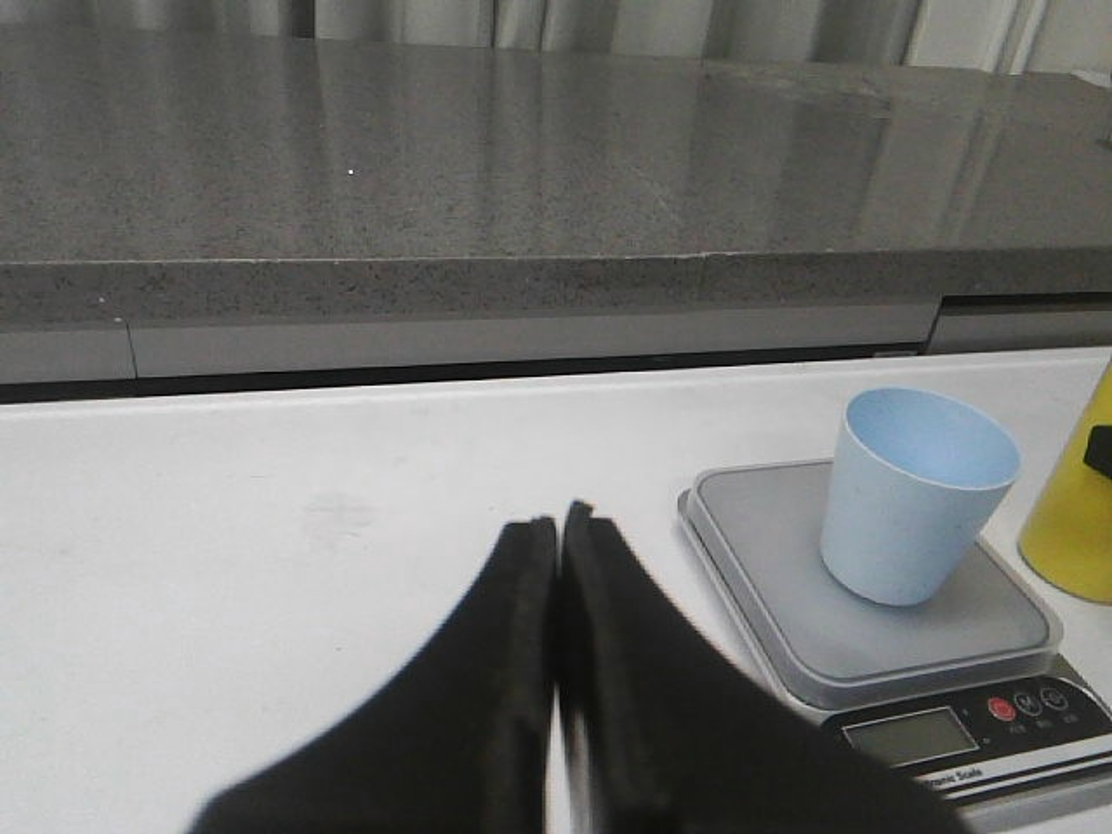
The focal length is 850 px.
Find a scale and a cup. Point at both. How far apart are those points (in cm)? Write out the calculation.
Scale: pixel (951, 687), depth: about 38.5 cm
Cup: pixel (921, 503), depth: about 36.0 cm
Offset in the image plane: about 8.9 cm
Depth offset = 38.5 - 36.0 = 2.5 cm
Total distance = sqrt(offset in the image plane^2 + depth offset^2) = sqrt(8.9^2 + 2.5^2) = 9.2 cm
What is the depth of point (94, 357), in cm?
54.1
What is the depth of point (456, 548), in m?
0.463
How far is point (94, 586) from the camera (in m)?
0.421
